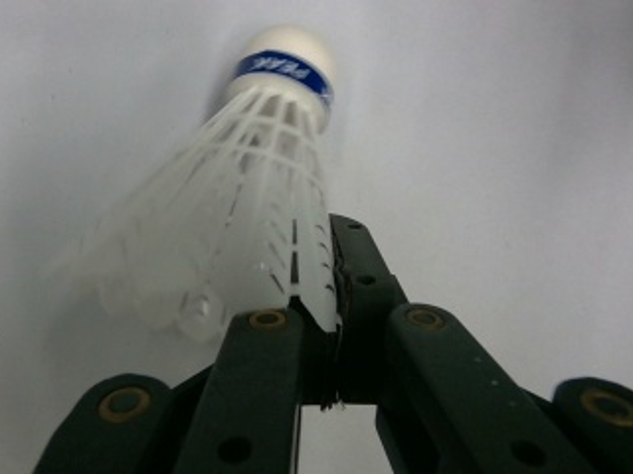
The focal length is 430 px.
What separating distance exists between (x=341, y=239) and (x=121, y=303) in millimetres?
52

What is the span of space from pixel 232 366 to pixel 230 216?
3.2 centimetres

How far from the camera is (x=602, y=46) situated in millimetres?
141

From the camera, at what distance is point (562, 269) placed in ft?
0.470

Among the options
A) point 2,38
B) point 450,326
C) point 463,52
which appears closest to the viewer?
point 450,326

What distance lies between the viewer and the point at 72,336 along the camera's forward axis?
0.117 metres

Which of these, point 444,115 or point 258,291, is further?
point 444,115

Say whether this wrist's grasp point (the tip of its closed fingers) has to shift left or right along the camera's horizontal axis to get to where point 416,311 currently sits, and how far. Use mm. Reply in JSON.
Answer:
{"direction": "right", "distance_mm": 17}

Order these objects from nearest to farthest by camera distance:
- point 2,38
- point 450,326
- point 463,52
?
point 450,326, point 2,38, point 463,52

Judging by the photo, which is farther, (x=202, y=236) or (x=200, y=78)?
(x=200, y=78)

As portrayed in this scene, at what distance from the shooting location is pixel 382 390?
0.079 m

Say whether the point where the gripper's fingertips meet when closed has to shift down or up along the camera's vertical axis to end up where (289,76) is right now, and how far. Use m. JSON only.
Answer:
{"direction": "up", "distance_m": 0.039}

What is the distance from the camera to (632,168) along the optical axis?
0.145 meters

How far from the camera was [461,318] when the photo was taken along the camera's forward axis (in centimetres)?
13.8

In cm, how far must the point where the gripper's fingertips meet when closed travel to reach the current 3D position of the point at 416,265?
3.6

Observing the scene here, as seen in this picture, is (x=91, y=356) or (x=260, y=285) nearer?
(x=260, y=285)

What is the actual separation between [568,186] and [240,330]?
120mm

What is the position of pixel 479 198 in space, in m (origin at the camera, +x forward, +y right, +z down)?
(0.137, 0.050, -0.012)

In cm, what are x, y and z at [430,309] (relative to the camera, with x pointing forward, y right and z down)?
(7.8, 2.0, 1.3)

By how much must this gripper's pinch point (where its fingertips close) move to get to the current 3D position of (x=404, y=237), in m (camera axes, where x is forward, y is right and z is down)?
(0.019, 0.026, -0.007)

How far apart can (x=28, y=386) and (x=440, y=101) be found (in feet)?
0.480

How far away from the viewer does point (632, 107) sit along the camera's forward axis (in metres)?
0.144

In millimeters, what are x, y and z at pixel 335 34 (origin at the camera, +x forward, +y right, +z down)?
(126, 5, -59)

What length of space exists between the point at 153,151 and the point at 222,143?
0.047 metres

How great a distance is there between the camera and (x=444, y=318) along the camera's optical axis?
2.97 inches

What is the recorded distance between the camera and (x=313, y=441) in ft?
0.429

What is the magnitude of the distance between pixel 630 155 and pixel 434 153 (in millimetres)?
65
